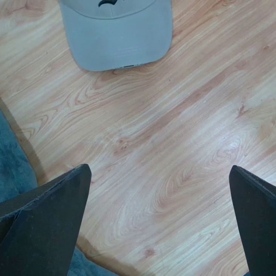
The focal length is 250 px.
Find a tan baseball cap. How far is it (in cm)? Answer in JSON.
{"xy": [117, 32], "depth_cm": 36.4}
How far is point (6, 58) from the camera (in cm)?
39.8
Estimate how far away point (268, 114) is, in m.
0.39
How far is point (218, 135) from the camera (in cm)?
39.2
